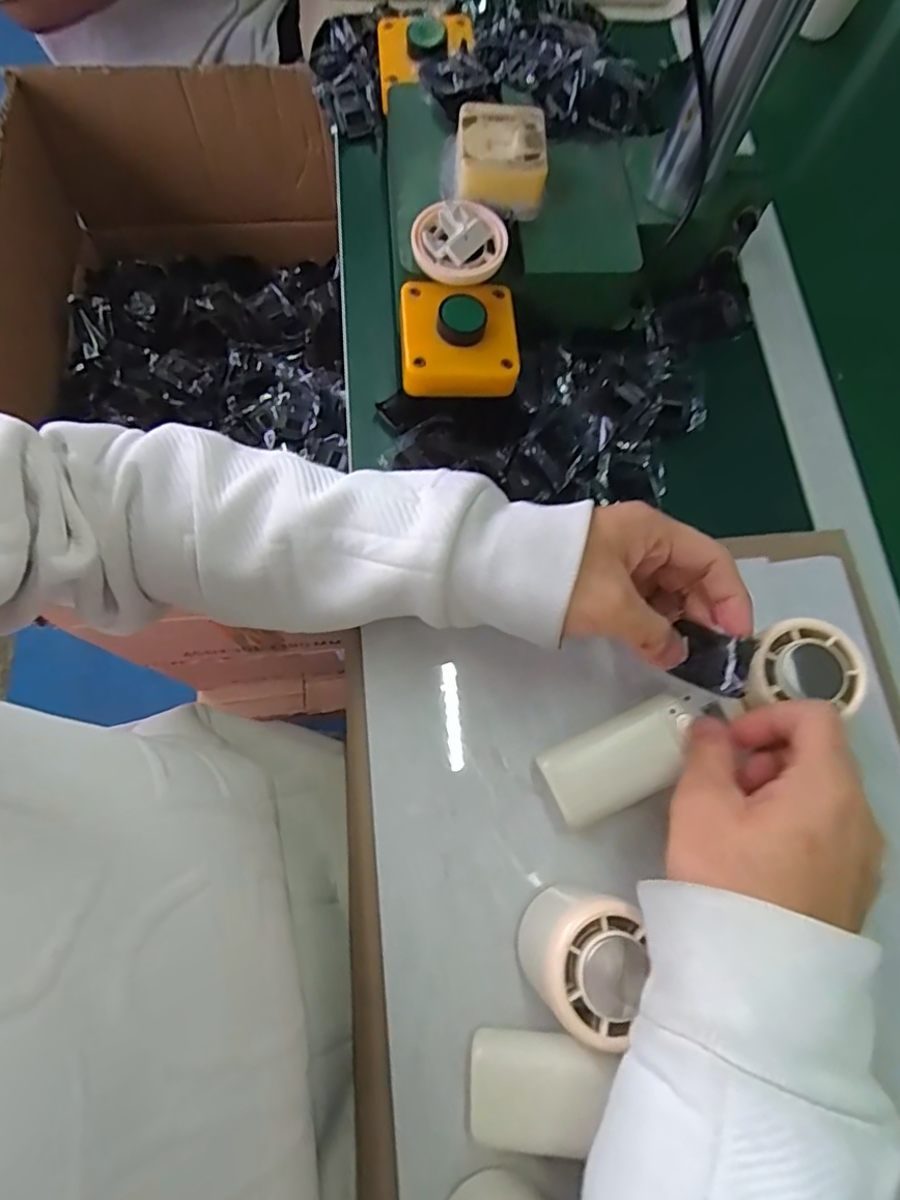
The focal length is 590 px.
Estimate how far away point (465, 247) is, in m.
0.348
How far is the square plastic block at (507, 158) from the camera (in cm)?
36.8
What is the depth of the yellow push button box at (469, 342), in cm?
36.3
